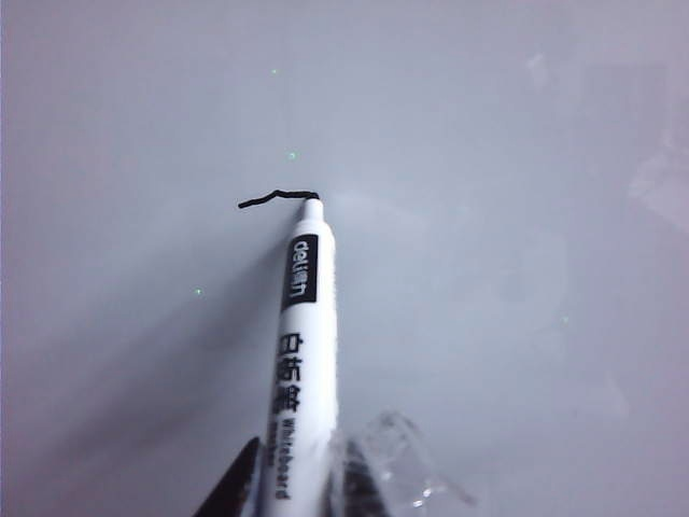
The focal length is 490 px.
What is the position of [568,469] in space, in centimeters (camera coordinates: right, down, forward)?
(7.8, 7.6, 17.7)

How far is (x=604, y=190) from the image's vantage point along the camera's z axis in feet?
0.486

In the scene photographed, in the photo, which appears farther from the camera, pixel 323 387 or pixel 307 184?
pixel 307 184

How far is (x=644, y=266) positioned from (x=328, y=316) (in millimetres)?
102

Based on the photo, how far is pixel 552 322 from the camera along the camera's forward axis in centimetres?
16.1

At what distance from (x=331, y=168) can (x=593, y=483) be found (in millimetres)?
146

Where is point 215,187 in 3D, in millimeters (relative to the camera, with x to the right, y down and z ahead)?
(-46, -23, 166)

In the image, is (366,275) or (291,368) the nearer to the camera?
(291,368)

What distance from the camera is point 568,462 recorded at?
0.176m

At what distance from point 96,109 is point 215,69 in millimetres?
43

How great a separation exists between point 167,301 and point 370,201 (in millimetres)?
84

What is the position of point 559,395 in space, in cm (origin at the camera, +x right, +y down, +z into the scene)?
(7.1, 4.7, 16.8)

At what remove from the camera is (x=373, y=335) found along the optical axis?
0.556 feet

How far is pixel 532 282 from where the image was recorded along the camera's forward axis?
15.8 centimetres

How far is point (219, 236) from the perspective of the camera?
0.171 m

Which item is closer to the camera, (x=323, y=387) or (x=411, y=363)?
(x=323, y=387)

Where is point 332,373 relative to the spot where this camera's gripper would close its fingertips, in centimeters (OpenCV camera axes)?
(0.5, -1.2, 1.2)

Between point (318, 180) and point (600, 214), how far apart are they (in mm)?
89

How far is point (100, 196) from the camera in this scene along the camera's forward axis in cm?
17.1

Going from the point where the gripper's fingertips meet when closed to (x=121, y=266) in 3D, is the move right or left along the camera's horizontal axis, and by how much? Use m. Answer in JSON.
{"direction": "left", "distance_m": 0.074}

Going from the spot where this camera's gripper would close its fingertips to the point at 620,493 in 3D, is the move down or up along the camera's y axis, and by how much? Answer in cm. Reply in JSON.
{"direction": "down", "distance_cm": 4.9}

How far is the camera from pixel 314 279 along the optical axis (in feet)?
0.411

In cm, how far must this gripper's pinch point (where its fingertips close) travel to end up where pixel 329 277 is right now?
4.7

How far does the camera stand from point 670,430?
16.7 cm

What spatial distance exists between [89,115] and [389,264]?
0.110 meters
